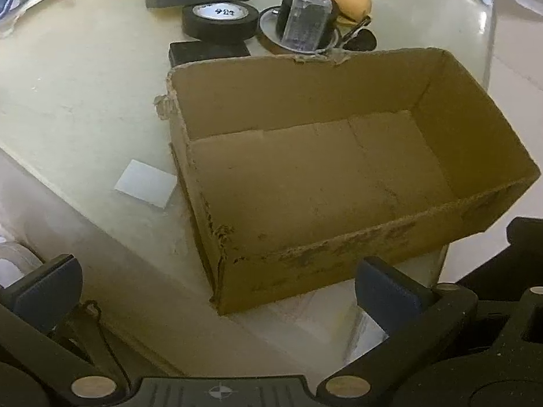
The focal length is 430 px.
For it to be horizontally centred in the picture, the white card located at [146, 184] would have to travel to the right.
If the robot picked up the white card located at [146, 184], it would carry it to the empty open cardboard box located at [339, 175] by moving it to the right in the frame.
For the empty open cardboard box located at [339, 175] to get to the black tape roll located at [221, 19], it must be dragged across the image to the left.
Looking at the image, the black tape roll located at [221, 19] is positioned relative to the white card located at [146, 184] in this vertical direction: up.
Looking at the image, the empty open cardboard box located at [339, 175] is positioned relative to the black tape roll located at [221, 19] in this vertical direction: down.
